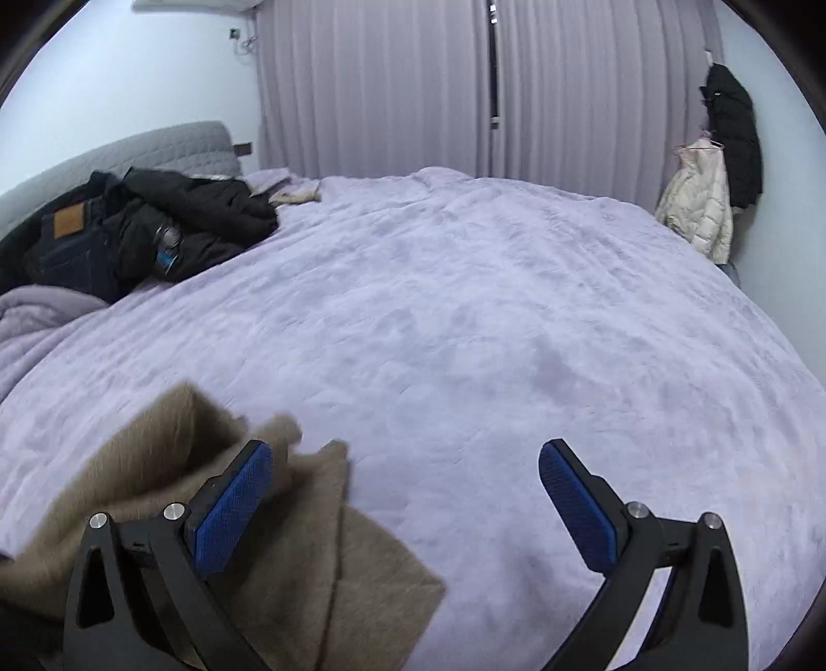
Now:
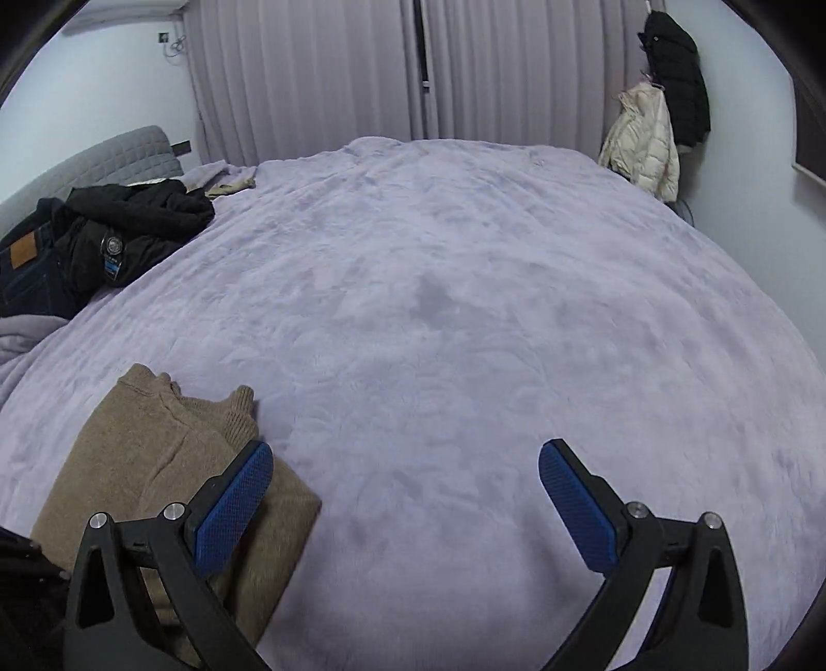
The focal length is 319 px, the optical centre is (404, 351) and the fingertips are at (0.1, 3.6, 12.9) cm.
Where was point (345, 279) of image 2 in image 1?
[452, 329]
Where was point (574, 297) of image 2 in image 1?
[673, 378]
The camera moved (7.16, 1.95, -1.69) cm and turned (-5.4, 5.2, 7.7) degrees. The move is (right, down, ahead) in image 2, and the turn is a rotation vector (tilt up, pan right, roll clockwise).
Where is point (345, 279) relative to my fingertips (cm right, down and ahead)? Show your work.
In image 1: (452, 329)
Lens distortion: small
With the camera's turn undone = (452, 329) rotated by (5.4, -5.2, -7.7) degrees = (418, 295)
Parallax in x = 418 - 345 = 73 px
Pixels from centre = 418 - 404 = 14 px
Depth = (focal length * move right - pixels from centre * move ahead) / parallax = (319 * 7.16 - 14 * (-1.69)) / 73 = (2284.04 - (-23.66)) / 73 = 2307.7 / 73 = 31.6 cm
Right of the camera: about -6.0 cm
Down from the camera: about -7.3 cm
Offset = (right, down, depth) - fingertips = (-6.0, -7.3, 31.6) - (0.1, 3.6, 12.9) = (-6.1, -10.9, 18.7) cm
Is that point where the fingertips would close? no
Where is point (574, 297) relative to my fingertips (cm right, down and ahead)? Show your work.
In image 1: (673, 378)
Lens distortion: too large to triangulate
Depth: about 24.5 cm
Right of the camera: about 14.8 cm
Down from the camera: about -4.7 cm
Offset = (right, down, depth) - fingertips = (14.8, -4.7, 24.5) - (0.1, 3.6, 12.9) = (14.7, -8.3, 11.6) cm
Is that point where the fingertips would close? no
